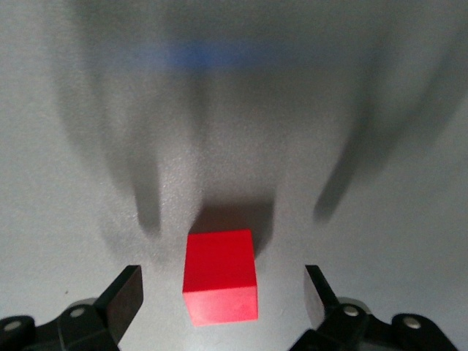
[INFO] the red cube width (centimetres): 3
